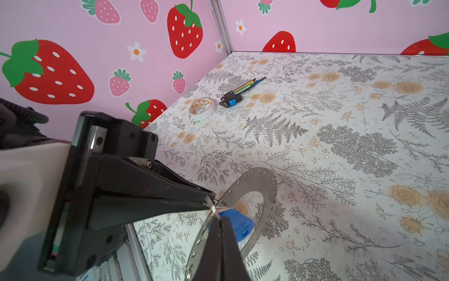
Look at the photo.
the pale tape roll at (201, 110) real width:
0.090 m.
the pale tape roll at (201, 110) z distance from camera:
0.534 m.
